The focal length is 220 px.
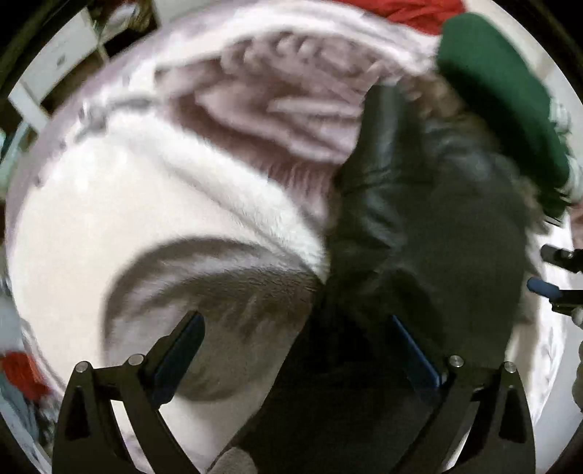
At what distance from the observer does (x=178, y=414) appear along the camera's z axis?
122 mm

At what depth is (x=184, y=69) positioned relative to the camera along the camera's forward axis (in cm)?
22.3

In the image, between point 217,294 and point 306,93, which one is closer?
point 217,294

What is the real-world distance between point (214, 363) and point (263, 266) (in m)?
0.081

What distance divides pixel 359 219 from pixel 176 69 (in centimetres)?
33.9

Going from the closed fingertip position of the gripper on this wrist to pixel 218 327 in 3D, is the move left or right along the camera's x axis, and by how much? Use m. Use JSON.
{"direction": "left", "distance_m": 0.052}

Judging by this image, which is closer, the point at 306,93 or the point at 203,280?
the point at 203,280

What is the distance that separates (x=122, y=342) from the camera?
0.134 meters

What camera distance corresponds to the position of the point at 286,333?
6.08 inches

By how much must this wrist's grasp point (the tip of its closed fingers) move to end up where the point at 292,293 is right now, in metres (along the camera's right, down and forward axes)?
(0.002, -0.001, 0.032)

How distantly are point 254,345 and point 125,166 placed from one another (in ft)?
0.664

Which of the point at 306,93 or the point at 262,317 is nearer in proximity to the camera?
the point at 262,317

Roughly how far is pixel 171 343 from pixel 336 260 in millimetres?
133

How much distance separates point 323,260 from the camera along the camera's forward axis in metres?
0.174

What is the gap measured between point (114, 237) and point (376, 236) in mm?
227

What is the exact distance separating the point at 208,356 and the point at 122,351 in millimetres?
80

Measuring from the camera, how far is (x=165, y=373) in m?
0.067

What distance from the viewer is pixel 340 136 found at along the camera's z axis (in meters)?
0.206

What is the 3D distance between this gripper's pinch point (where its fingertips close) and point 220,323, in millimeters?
57

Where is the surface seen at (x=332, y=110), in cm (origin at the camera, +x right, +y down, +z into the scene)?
(4.8, -15.3, 21.5)

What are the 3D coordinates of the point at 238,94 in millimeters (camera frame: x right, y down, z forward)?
(-59, -173, 207)

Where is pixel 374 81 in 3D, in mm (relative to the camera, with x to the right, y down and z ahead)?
(122, -240, 244)

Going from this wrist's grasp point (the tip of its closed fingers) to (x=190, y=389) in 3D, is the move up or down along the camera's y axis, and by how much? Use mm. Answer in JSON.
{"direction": "down", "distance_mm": 73}

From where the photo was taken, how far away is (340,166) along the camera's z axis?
19.7 centimetres

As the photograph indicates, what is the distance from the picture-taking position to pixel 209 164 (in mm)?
167
